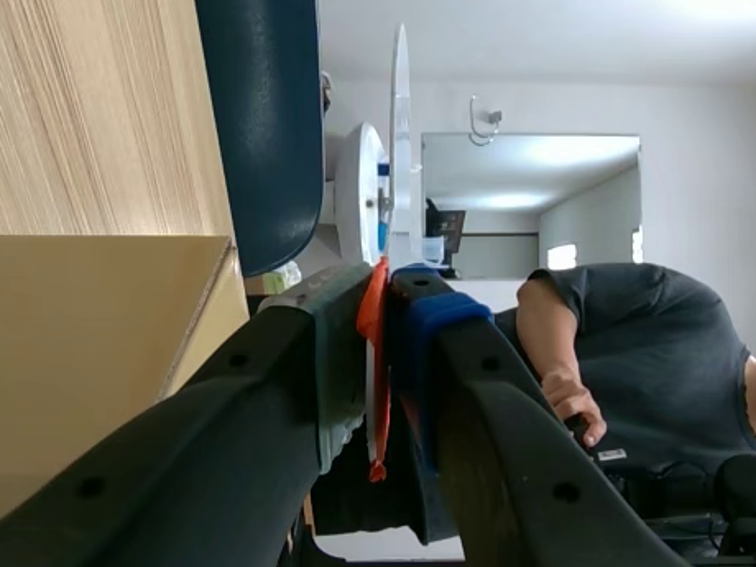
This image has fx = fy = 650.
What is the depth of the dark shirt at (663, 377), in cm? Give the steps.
Physical size ~ 35.6 cm
Endpoints: (620, 264), (697, 463)
Apparent size = sqrt((697 - 620)**2 + (463 - 264)**2) = 213 px
Depth = focal length * physical size / apparent size = 650 * 35.6 / 213 = 108.6 cm
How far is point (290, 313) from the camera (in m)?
0.101
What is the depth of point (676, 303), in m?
1.096
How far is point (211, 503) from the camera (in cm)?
7.2
